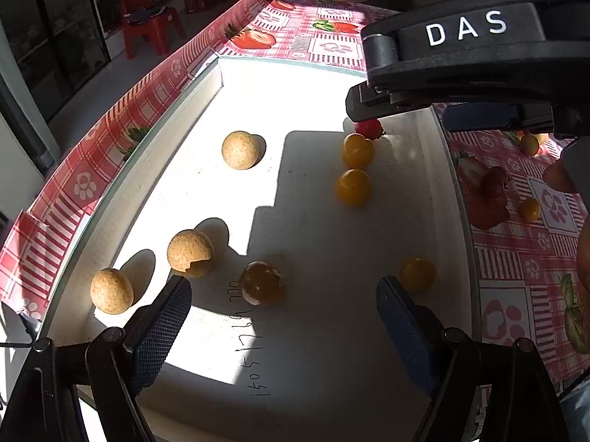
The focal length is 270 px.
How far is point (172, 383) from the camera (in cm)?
10.6
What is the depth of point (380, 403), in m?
0.102
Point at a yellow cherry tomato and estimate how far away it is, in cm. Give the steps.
Pixel: (352, 188)
Endpoints: (353, 169), (353, 206)
Span in pixels = 206 - 169 = 37 px
Actual span ~ 2.2 cm
Distance = focal length * actual span / span in pixels = 270 * 2.2 / 37 = 16.1 cm
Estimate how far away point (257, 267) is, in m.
0.127
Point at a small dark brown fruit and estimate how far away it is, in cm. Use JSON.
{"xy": [259, 282], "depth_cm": 12.1}
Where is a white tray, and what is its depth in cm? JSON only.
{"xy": [303, 386], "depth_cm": 10.9}
